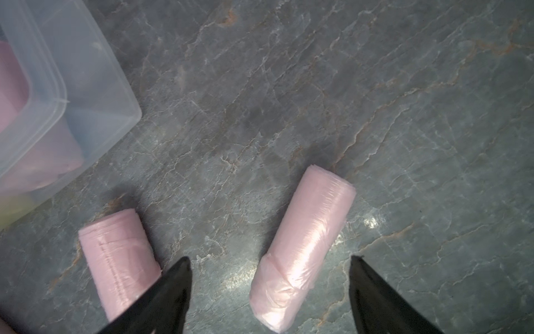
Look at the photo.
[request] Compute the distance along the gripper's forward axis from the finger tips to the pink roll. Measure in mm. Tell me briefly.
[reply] 53 millimetres or so.
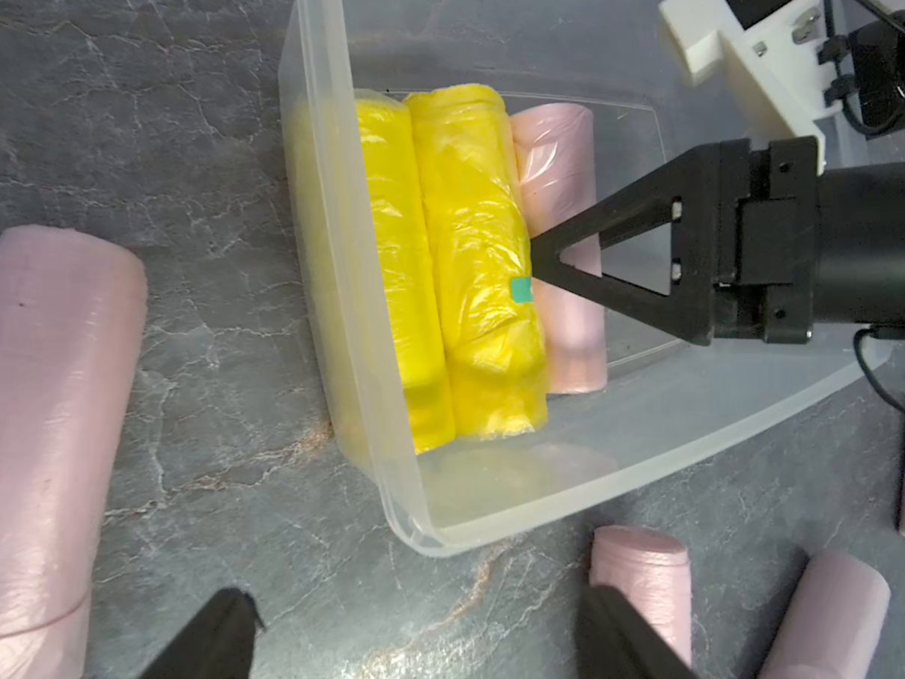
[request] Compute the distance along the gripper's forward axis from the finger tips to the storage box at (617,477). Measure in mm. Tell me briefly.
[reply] 75 millimetres or so.
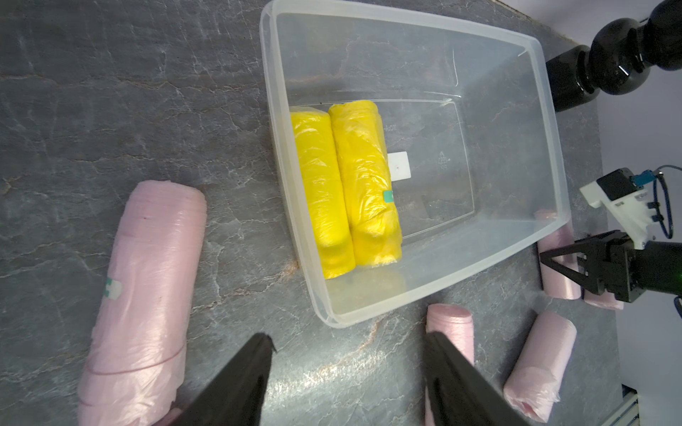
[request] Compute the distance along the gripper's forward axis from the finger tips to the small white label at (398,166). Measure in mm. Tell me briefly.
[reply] 212 millimetres or so.
